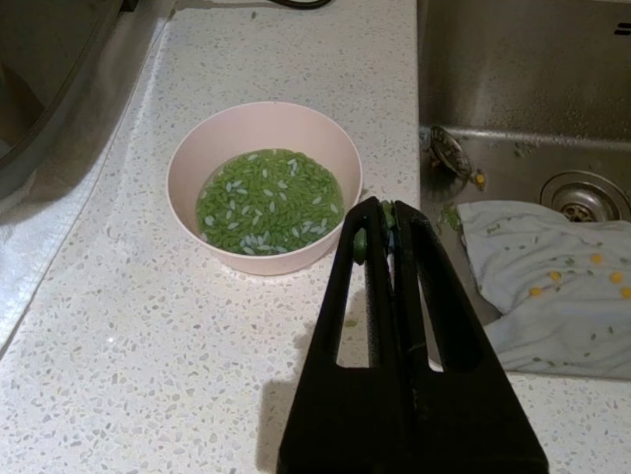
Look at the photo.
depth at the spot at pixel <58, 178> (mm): 385
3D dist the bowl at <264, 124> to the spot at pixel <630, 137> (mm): 522
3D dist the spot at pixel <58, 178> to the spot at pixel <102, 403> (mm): 177
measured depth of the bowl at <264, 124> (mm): 348
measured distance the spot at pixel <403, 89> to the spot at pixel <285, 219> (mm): 163
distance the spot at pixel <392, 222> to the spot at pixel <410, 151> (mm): 267
